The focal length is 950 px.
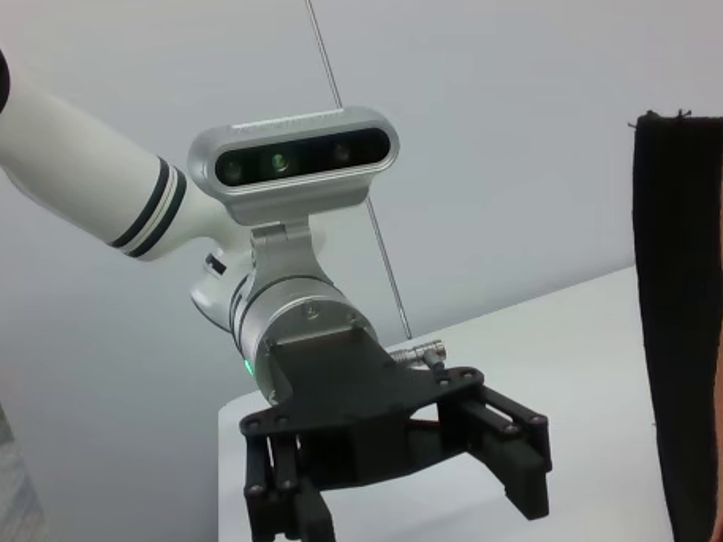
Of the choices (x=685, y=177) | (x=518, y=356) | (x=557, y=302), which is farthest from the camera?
(x=557, y=302)

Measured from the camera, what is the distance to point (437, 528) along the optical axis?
542mm

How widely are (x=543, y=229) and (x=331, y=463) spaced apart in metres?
0.566

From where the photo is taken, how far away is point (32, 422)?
91.2 centimetres

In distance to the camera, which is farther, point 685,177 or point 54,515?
point 54,515

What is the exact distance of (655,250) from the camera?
34.0 centimetres

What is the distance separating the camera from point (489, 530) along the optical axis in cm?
52.3

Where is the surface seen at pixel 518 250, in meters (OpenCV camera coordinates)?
(0.151, -0.020, 0.925)

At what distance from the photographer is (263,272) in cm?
52.7

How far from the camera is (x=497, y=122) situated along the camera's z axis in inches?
35.49

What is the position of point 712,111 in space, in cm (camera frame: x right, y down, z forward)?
(33.3, -15.2, 92.7)

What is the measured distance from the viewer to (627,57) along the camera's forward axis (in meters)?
0.907

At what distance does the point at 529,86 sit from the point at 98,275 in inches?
17.25

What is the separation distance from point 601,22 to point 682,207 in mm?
623

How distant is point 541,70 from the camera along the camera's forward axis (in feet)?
2.949

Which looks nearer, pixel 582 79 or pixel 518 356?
pixel 518 356

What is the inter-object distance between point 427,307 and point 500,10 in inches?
11.14

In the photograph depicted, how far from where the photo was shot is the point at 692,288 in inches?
12.80

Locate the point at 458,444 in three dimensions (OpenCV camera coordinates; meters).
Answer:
(0.043, 0.078, 0.429)

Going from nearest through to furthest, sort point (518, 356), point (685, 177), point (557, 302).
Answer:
point (685, 177), point (518, 356), point (557, 302)

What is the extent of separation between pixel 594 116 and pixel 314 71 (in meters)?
0.267

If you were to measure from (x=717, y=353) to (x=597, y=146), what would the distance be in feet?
2.086
